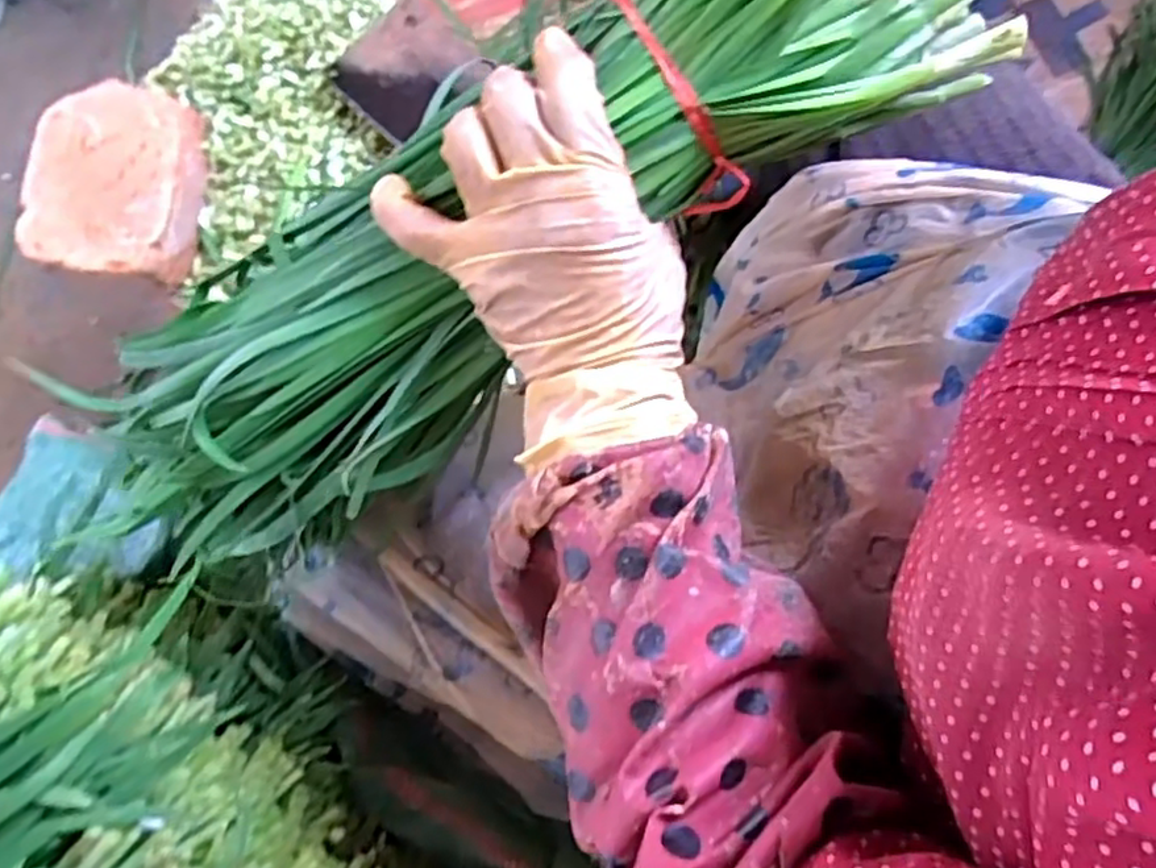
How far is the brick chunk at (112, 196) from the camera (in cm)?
63.8
